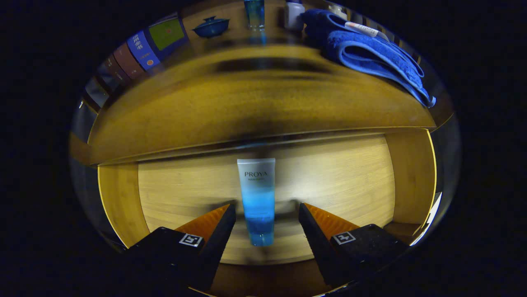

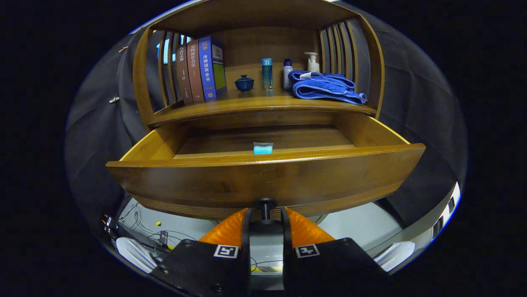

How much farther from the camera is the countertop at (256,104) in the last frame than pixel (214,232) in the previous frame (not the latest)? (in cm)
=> 18.0
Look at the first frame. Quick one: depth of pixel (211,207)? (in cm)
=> 16.7
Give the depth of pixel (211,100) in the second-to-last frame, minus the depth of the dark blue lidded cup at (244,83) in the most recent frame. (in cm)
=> -34.0
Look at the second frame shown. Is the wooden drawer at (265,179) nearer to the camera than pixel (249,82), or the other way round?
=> wooden drawer at (265,179)
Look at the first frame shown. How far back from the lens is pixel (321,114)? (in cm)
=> 6.4
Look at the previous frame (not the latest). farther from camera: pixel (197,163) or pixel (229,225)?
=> pixel (197,163)
